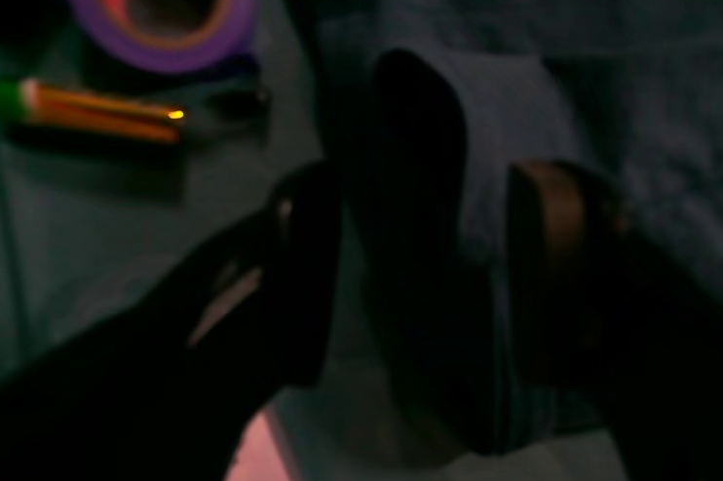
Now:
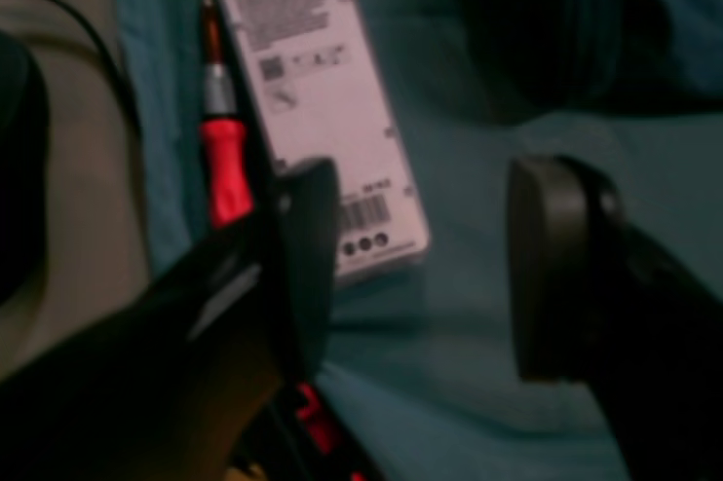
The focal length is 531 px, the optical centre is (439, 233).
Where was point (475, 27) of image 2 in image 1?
[398, 366]
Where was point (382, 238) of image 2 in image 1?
out of view
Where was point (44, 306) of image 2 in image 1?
out of view
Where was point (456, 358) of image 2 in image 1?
out of view
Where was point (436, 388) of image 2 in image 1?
out of view
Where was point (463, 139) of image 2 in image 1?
out of view
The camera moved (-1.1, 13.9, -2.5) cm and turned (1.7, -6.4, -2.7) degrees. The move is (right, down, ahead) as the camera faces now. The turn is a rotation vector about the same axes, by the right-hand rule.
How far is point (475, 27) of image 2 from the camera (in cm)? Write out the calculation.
Match in image 1: (398, 366)
Lens distortion: small
With the camera's turn undone = (398, 366) rotated by (-1.7, 6.4, 2.7) degrees = (451, 382)
Disparity in y = 382 - 27 = 355 px
Pixels from centre = 382 - 233 = 149 px
Depth = (focal length × move down - pixels from centre × move ahead) / disparity = (531 × 13.9 - 149 × (-2.5)) / 355 = (7380.9 - (-372.5)) / 355 = 7753.4 / 355 = 21.8 cm
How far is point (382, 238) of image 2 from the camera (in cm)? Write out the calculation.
Match in image 1: out of view, so can't triangulate
Depth by eye ≈ 19.4 cm
